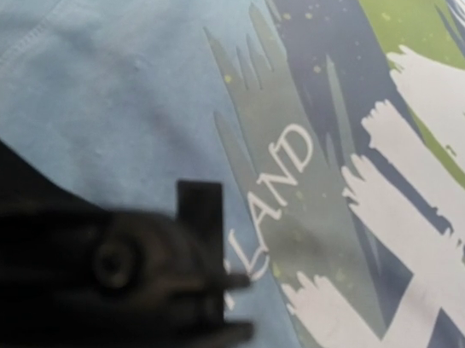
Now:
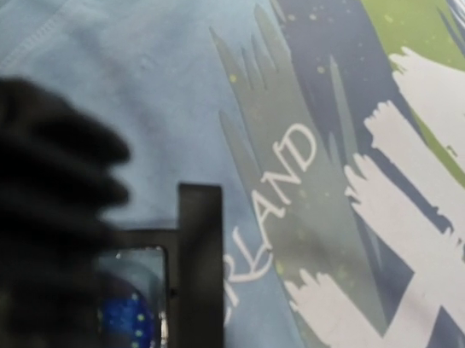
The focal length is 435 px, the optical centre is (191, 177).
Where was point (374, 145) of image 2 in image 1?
[371, 145]
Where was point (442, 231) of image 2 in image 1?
[441, 232]
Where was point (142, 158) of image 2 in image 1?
[136, 161]
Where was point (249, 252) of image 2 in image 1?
[245, 255]
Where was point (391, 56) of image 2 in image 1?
[388, 55]
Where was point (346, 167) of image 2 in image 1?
[344, 168]
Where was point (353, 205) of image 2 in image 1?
[351, 206]
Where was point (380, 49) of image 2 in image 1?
[377, 48]
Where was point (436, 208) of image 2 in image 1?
[435, 209]
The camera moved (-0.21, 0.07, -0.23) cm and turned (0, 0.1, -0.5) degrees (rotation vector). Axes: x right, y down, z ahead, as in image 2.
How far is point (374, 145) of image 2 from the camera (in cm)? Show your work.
In image 1: (371, 145)
Lens distortion: too large to triangulate
Depth ≈ 17.0 cm
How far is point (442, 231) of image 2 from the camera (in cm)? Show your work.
In image 1: (441, 232)
Lens distortion: too large to triangulate
Depth ≈ 16.2 cm
